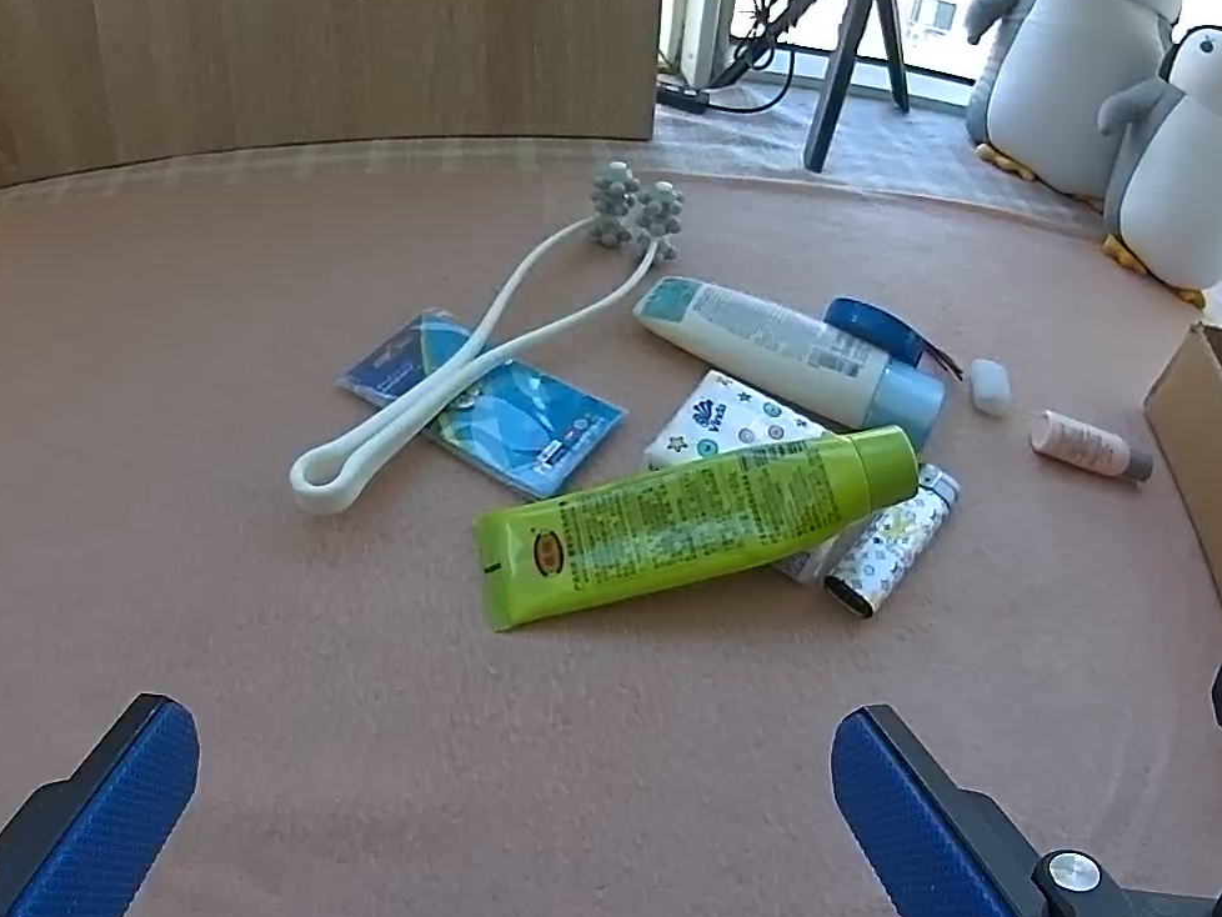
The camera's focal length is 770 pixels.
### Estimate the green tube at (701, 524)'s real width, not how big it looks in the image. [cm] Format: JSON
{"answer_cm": 4.2}

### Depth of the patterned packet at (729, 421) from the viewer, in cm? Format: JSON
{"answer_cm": 28.4}

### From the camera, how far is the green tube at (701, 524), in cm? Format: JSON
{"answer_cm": 25.6}

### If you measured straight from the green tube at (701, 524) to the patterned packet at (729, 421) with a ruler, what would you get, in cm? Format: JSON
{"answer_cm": 4.9}

